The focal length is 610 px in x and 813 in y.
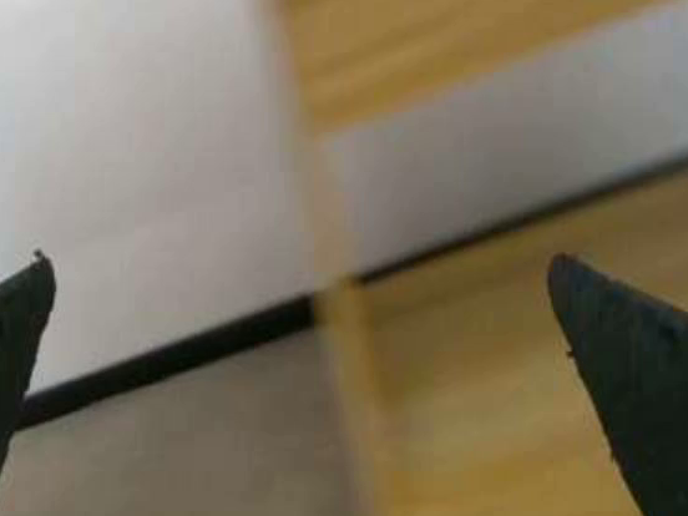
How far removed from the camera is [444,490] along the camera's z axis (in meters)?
0.583

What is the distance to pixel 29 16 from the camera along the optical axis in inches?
31.81

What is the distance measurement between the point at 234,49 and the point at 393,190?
28.8 cm

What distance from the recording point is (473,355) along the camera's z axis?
720 mm

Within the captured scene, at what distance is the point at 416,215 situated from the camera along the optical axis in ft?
3.170

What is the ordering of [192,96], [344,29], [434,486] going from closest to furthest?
[344,29] < [434,486] < [192,96]

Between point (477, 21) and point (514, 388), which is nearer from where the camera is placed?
point (477, 21)

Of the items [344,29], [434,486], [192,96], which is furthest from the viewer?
[192,96]

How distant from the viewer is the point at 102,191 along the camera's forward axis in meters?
0.903

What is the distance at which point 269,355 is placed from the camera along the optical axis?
1007mm

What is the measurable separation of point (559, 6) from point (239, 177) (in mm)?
580

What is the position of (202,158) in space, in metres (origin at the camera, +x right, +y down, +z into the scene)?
(-0.218, -0.115, 0.906)

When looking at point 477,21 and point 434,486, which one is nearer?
point 477,21

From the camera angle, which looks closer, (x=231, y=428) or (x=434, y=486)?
(x=434, y=486)

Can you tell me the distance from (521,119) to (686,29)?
9.34 inches

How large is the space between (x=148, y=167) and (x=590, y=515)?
2.216ft

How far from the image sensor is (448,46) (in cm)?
43.0

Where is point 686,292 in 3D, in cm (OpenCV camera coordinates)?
(36.3, 2.8, 70.2)

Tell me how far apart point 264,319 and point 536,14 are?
0.661m

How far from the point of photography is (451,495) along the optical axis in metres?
0.578

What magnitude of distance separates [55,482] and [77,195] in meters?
0.349

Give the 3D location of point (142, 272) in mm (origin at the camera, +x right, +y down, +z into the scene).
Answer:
(-331, 16, 953)

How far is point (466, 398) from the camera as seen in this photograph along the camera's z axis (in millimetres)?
670
